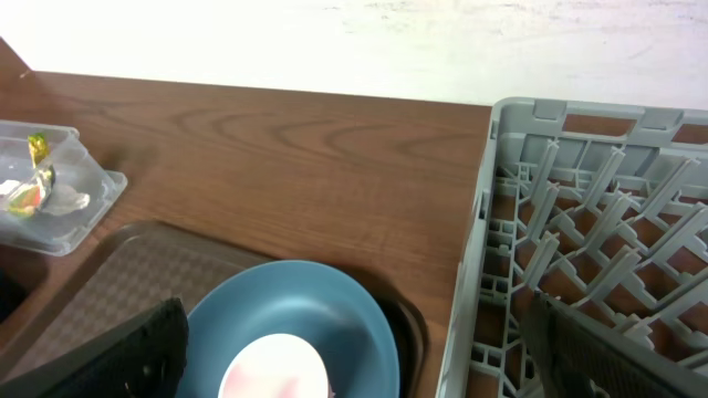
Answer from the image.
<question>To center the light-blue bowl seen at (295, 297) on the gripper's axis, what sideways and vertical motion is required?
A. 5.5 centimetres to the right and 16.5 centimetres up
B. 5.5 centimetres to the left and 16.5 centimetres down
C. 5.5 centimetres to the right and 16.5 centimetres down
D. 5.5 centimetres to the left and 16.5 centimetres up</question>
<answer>B</answer>
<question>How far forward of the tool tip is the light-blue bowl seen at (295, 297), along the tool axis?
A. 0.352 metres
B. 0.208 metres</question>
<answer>B</answer>
